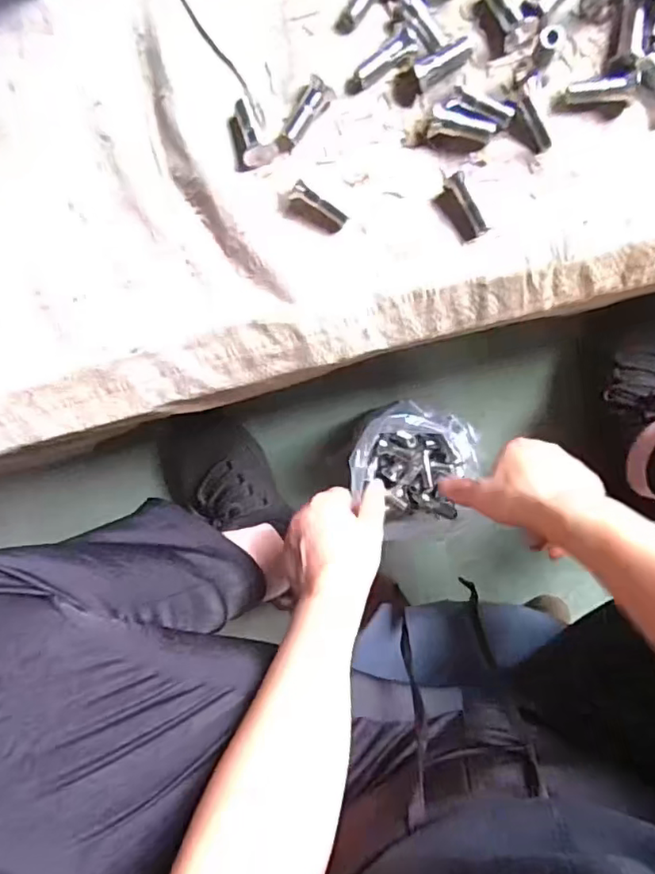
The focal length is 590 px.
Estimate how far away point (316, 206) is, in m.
0.328
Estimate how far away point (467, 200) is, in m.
0.326
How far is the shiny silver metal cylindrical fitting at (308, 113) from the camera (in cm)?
33.6
